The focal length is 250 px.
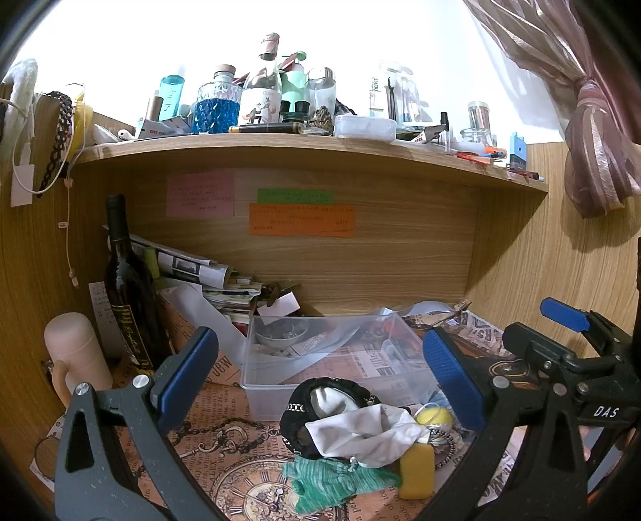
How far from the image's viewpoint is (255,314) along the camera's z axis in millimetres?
422

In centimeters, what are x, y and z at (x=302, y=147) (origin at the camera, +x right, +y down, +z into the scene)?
(-1.9, -11.5, 23.4)

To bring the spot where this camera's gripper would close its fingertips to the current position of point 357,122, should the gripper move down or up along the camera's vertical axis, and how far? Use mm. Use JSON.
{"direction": "up", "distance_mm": 171}

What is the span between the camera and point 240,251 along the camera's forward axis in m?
0.467

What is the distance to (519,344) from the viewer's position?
0.343 feet

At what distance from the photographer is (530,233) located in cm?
34.9

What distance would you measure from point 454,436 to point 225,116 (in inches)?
18.60

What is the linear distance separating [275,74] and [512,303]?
58.4cm

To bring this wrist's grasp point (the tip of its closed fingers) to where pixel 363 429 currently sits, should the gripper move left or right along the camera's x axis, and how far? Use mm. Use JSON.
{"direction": "right", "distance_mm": 43}

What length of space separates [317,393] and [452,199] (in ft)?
1.622

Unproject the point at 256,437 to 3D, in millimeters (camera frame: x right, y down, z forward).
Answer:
(-79, 216, 235)

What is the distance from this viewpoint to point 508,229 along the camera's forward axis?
41.1cm

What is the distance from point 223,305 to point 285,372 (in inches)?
5.71

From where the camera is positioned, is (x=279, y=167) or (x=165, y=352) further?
(x=279, y=167)

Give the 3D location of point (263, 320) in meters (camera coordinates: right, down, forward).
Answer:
(-0.098, 0.105, 0.403)

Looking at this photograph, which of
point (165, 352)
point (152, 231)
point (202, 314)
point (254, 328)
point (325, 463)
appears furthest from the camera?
point (152, 231)

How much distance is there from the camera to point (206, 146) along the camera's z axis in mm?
218

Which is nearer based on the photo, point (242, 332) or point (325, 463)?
point (325, 463)

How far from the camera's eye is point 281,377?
0.349 metres

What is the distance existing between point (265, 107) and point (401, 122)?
28.3 centimetres

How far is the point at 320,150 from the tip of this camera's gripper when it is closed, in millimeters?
190

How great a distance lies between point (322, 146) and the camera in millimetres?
237

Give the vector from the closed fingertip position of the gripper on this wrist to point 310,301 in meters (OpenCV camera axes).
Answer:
(-0.021, 0.053, 0.384)

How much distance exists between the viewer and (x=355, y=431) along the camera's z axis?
19.6cm

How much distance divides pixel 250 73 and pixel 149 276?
0.295m

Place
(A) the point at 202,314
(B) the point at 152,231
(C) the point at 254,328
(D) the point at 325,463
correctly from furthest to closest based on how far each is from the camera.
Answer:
(B) the point at 152,231, (C) the point at 254,328, (A) the point at 202,314, (D) the point at 325,463

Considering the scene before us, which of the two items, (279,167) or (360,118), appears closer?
(360,118)
